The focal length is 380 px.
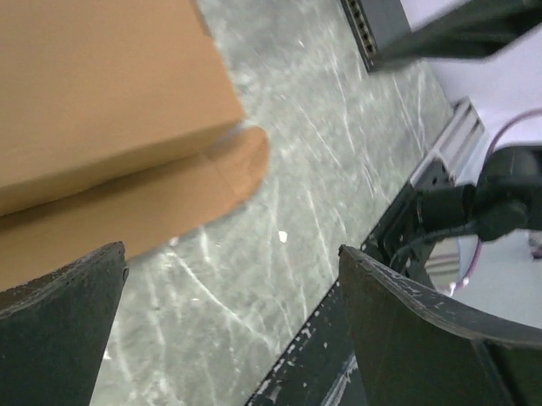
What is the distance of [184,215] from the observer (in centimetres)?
26.2

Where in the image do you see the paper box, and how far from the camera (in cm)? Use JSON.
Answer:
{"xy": [44, 93], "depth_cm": 18.0}

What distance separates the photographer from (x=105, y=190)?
244 millimetres

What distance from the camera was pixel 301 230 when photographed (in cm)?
35.9

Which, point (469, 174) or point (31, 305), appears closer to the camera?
point (31, 305)

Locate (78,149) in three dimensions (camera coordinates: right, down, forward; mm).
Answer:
(-98, -28, 185)

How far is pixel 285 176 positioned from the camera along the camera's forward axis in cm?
36.0

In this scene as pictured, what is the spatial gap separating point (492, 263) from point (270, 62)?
0.451 metres

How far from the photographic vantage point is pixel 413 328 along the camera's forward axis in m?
0.085

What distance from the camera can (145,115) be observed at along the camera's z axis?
0.212 metres

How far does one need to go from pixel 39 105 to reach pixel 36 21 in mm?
46

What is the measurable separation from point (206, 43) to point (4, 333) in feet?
0.735

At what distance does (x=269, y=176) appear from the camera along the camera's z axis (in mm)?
347

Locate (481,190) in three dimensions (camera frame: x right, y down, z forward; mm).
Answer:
(212, -12, 392)

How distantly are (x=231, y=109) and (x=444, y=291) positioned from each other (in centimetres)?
37.9

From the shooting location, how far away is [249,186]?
0.300 meters

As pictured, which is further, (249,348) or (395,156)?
(395,156)
